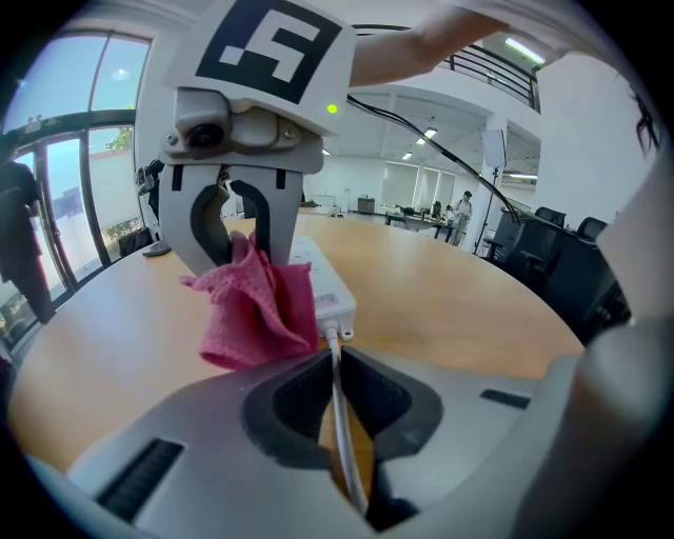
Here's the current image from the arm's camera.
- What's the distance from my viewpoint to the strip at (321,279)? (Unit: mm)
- 157 mm
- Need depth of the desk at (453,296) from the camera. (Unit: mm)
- 207 mm
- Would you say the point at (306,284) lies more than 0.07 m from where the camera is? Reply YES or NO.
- YES
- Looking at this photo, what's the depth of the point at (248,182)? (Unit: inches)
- 4.0 in
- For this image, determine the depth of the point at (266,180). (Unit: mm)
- 107 mm
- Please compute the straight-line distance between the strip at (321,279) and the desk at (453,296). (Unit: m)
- 0.198 m
